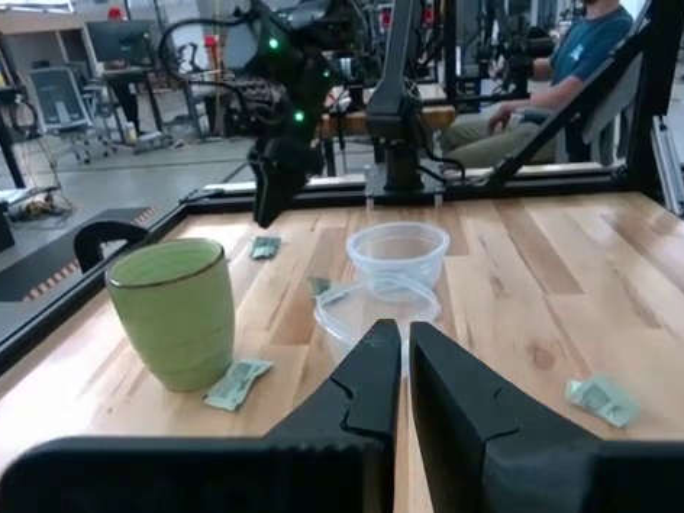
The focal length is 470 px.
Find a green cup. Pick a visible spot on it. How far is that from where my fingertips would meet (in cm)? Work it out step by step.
Where the fingertips would meet: pixel (409, 347), depth ≈ 11.0 cm
Green cup: pixel (170, 290), depth ≈ 34.0 cm
Ahead = object depth - fingertip depth = 34.0 - 11.0 = 23.0 cm
Right of the fingertips ≈ -15.2 cm
Down from the fingertips ≈ -0.1 cm
Total distance = sqrt(ahead^2 + right^2 + down^2) = sqrt(23.0^2 + (-15.2)^2 + (-0.1)^2) = 27.6 cm
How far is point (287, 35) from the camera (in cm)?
51.2
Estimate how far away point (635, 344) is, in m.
0.394
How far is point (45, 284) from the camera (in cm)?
266.6
